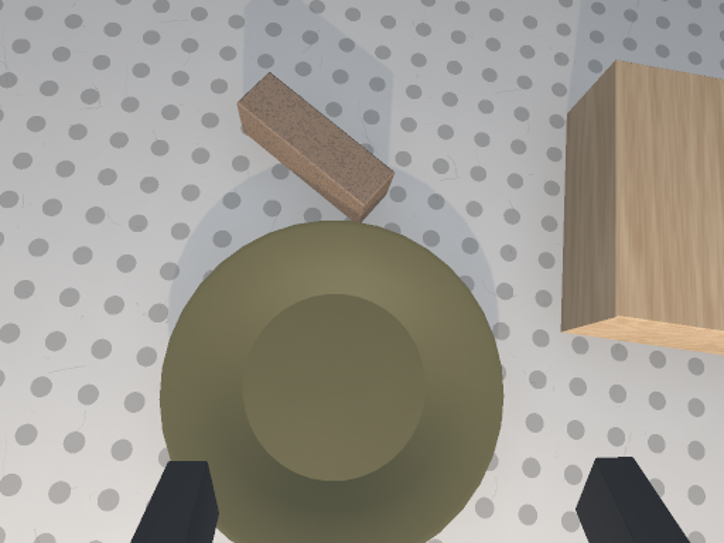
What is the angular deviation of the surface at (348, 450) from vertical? About 90 degrees
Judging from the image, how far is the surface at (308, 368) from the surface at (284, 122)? About 131mm
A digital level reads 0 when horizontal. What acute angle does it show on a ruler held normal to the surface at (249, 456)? About 65 degrees
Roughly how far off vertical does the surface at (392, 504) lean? About 65 degrees
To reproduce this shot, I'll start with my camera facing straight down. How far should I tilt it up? About 15 degrees
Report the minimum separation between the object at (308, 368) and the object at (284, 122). About 5mm
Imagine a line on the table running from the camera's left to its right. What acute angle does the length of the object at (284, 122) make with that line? About 39 degrees
